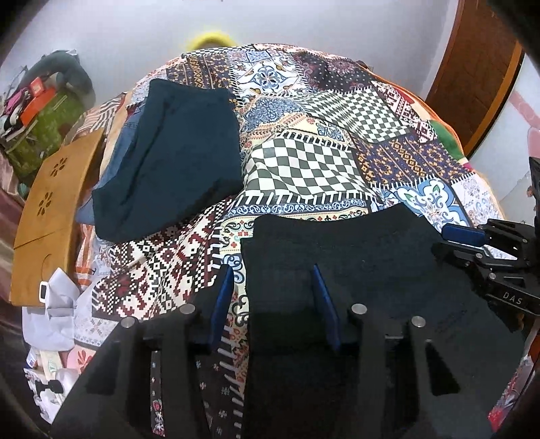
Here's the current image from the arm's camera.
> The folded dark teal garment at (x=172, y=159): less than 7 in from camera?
No.
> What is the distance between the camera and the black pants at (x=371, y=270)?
139 mm.
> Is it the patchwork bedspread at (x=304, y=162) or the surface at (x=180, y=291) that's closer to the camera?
The surface at (x=180, y=291).
